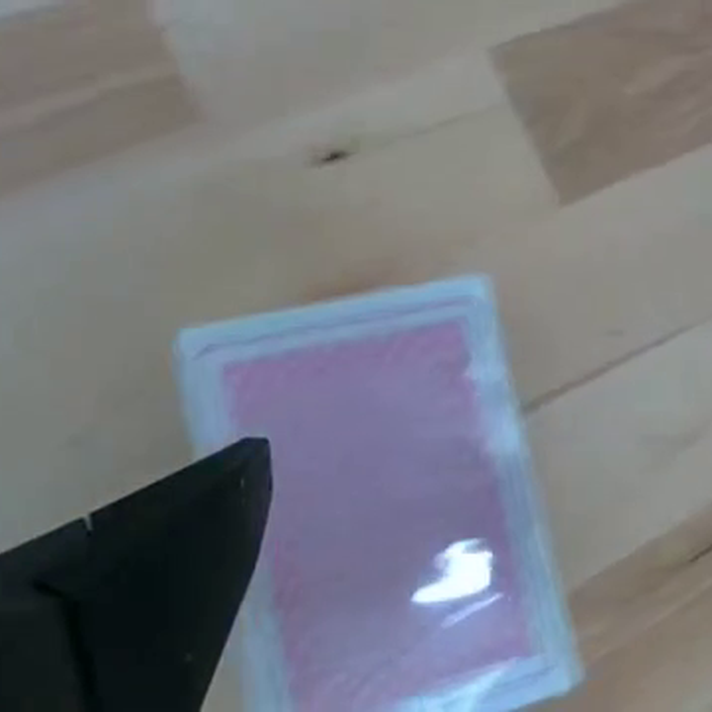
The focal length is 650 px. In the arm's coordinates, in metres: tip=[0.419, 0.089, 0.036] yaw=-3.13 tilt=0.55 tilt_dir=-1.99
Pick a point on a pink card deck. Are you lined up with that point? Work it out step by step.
Pink card deck: pixel (376, 503)
Where the gripper would land: (439, 462)
Offset right in the image ~ -0.015 m
Offset up in the image ~ -0.009 m
Image right, in the arm's axes = (cos(yaw), sin(yaw)) = (cos(-3.13), sin(-3.13)) = (-1.000, -0.012)
Image up, in the arm's axes = (-sin(yaw), cos(yaw)) = (0.012, -1.000)
Move = offset right * image right + offset up * image up = -0.015 * (-1.000, -0.012) + (-0.009) * (0.012, -1.000) = (0.015, 0.009) m
New position = tip + move = (0.419, 0.089) + (0.015, 0.009) = (0.434, 0.098) m
Distance to move = sqrt(0.015**2 + 0.009**2) = 0.017 m
Lined up (within 0.02 m)? 0.017 < 0.02, so yes
